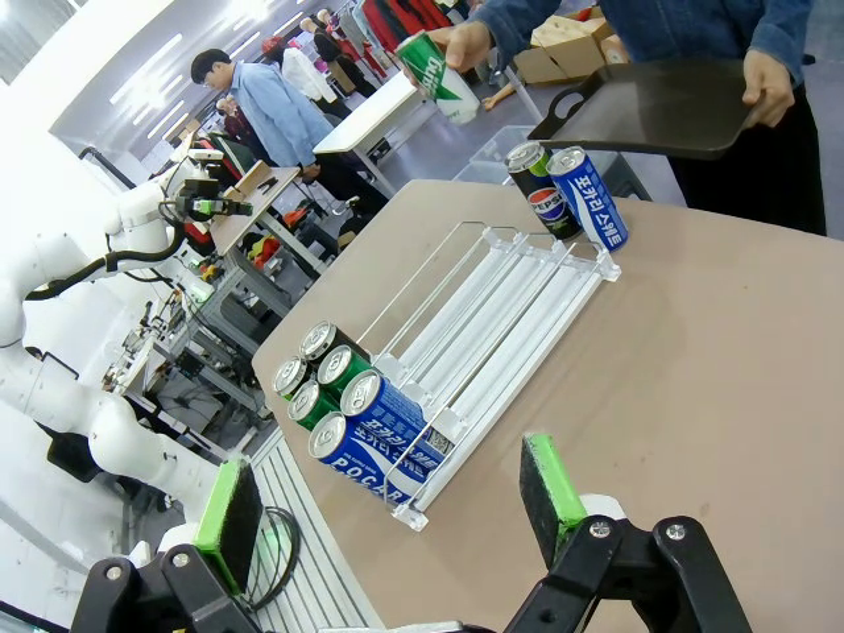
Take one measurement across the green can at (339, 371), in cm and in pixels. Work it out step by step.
Actual size: about 5.4 cm
Opposite edges: (323, 388), (357, 353)
Size in the image = sqrt((357 - 323)^2 + (388 - 353)^2) = 49 px
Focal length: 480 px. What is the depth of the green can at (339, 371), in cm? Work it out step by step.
Depth = focal length * actual size / size in the image = 480 * 5.4 / 49 = 52.9 cm
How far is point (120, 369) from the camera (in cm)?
233.1
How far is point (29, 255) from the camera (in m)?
0.64
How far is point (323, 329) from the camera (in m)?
0.59
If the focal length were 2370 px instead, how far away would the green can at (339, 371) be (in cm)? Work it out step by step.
Depth = focal length * actual size / size in the image = 2370 * 5.4 / 49 = 261.2 cm
